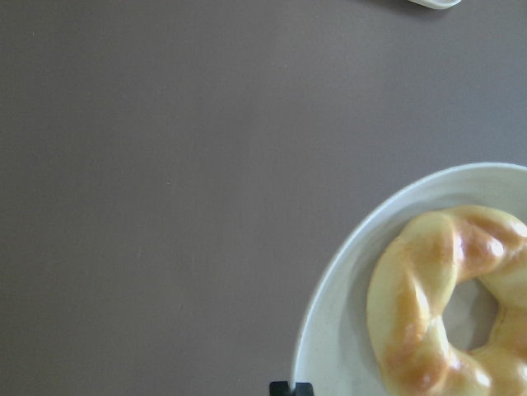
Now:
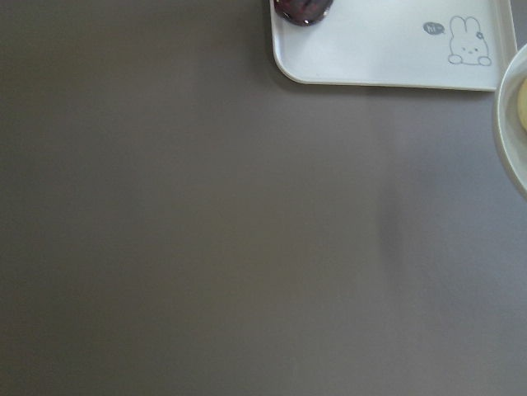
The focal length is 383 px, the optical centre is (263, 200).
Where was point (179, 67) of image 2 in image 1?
out of view
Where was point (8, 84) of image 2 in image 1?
out of view
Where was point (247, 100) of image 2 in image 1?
out of view
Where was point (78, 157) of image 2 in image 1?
out of view
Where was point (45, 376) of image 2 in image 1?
out of view
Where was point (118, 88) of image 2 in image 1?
out of view
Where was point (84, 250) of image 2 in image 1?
out of view
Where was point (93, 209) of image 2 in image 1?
out of view
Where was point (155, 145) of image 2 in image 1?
out of view
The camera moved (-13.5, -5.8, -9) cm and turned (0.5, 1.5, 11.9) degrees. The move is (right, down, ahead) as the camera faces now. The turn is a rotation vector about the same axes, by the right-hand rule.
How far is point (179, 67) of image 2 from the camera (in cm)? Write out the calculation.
Same point in image 1: out of view, so can't triangulate
Estimated depth ≈ 38.4 cm
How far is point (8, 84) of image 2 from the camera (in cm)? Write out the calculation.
Same point in image 1: out of view, so can't triangulate
Estimated depth ≈ 34.8 cm
